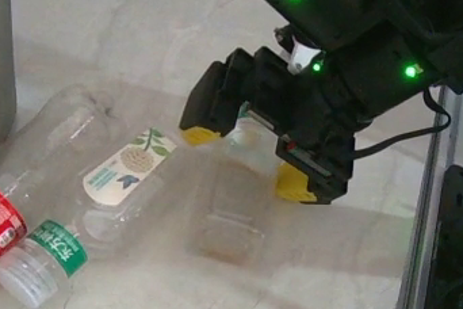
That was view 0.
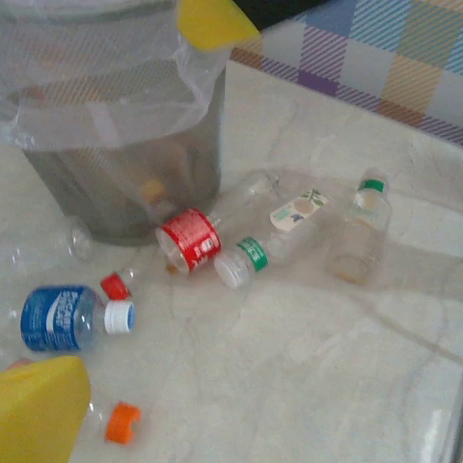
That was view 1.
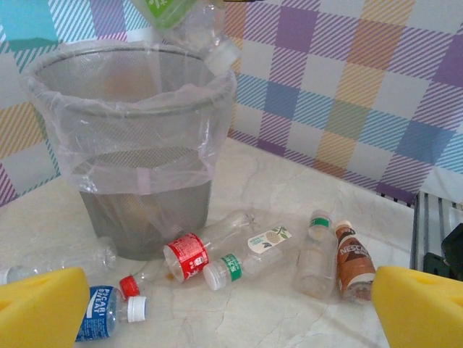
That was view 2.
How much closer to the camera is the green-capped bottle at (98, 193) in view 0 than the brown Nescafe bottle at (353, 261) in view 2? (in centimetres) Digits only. 6.8
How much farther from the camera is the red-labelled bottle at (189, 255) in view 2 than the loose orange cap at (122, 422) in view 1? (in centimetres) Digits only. 11.1
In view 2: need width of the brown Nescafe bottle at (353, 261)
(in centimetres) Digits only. 5.1
